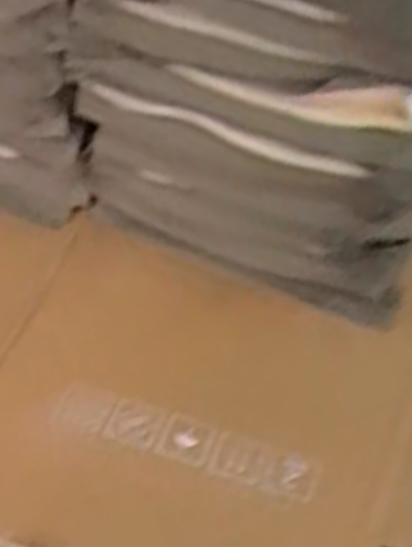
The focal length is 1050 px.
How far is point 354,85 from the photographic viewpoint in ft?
4.057

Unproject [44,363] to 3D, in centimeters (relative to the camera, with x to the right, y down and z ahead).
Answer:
(-21.3, 11.8, 137.6)

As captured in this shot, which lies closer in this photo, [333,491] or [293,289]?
[333,491]

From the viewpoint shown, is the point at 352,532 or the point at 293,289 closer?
the point at 352,532

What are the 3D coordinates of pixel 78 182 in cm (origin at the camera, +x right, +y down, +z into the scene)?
(-18.9, -13.5, 156.8)

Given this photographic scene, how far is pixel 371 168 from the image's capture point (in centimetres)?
129.5

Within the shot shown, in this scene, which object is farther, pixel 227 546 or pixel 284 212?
pixel 284 212

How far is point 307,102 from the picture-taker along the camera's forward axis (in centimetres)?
127.2

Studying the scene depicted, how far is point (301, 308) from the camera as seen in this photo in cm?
147.7

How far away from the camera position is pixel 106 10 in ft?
4.151

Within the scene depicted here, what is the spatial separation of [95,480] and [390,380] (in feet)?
1.355

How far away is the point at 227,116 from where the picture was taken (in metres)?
1.313

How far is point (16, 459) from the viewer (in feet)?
4.301

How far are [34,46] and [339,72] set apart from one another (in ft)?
1.308

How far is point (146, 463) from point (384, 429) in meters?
0.305

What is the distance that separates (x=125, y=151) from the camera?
56.80 inches

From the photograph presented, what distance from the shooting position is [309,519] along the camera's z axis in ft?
4.104

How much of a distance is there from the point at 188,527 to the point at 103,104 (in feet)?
1.802

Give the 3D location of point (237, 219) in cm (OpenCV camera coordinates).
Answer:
(4.2, -7.2, 144.4)

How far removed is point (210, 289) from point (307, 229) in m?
0.171

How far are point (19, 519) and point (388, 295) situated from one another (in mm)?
577
